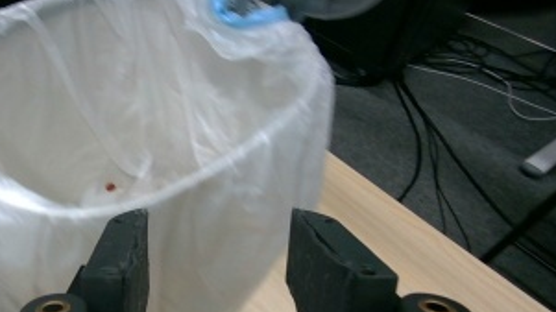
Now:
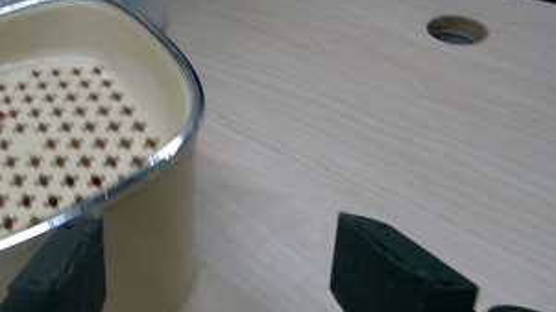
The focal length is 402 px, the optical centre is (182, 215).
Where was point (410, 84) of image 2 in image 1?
out of view
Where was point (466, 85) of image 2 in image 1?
out of view
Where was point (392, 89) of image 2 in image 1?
out of view
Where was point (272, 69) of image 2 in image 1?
out of view
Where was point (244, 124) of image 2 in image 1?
out of view
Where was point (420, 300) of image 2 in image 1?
on the gripper
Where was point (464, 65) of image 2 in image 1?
out of view
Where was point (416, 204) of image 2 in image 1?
out of view
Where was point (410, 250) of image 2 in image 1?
on the gripper
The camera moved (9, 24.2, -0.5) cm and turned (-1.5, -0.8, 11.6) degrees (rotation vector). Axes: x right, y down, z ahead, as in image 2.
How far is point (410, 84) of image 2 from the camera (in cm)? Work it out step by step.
Match in image 1: out of view, so can't triangulate
Depth ≈ 32.7 cm
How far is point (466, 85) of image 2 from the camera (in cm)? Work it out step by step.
Match in image 1: out of view, so can't triangulate
Depth ≈ 32.0 cm
